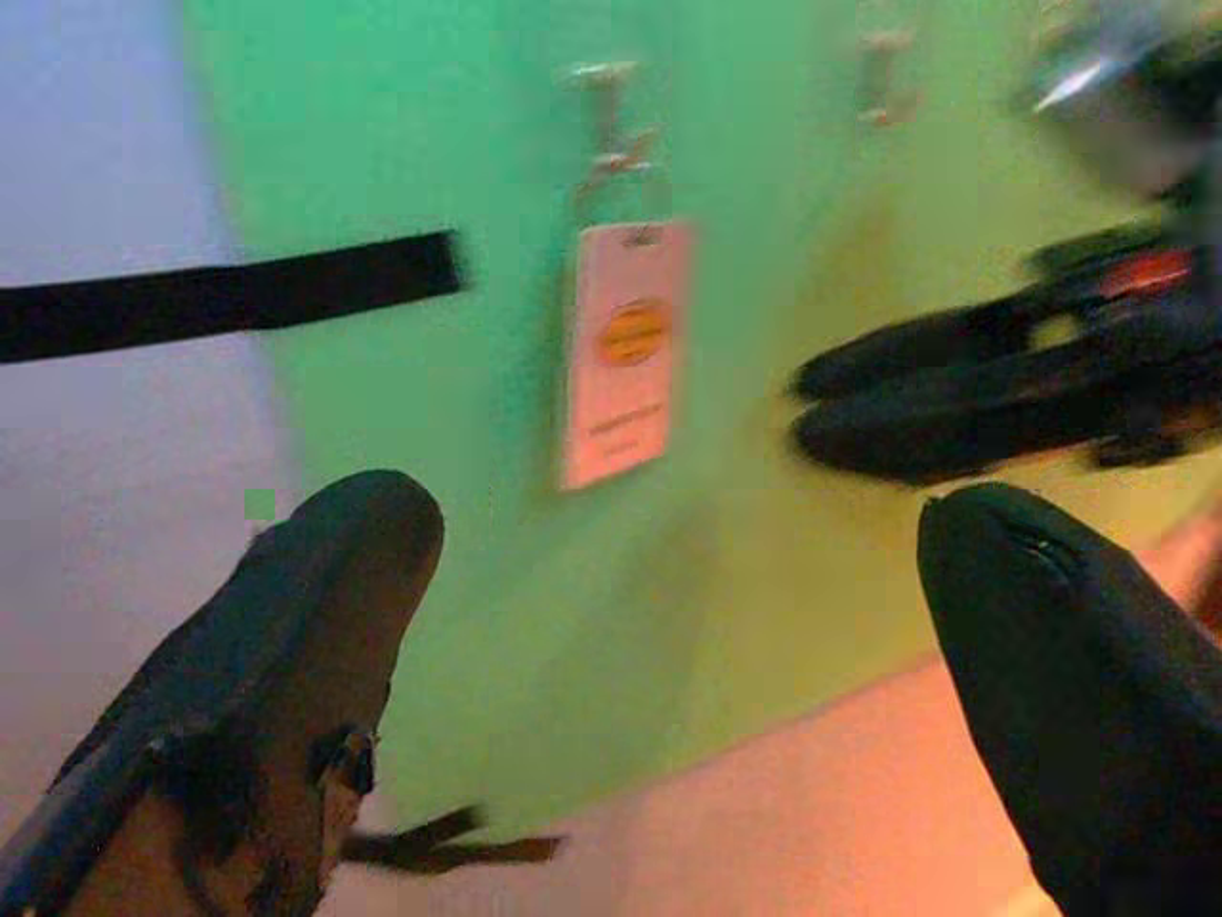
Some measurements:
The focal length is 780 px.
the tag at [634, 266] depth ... 24.0 centimetres
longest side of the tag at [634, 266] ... 8.6 centimetres
